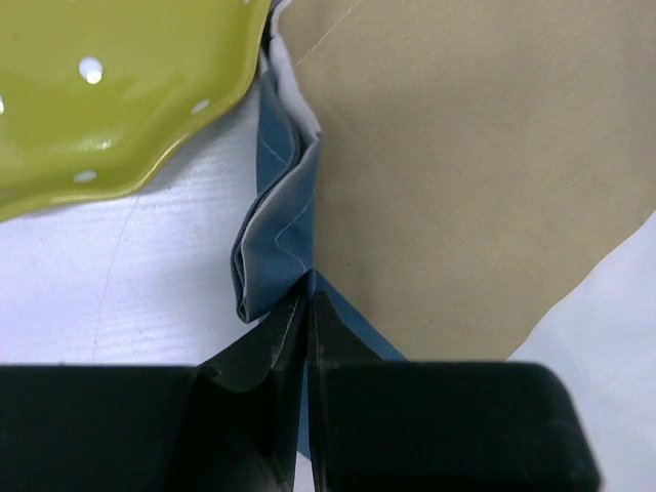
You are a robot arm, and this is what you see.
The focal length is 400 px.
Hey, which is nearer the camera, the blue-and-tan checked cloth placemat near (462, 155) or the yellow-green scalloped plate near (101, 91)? yellow-green scalloped plate
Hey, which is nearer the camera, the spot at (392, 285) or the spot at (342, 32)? spot at (342, 32)
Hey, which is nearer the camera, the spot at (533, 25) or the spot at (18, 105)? spot at (18, 105)
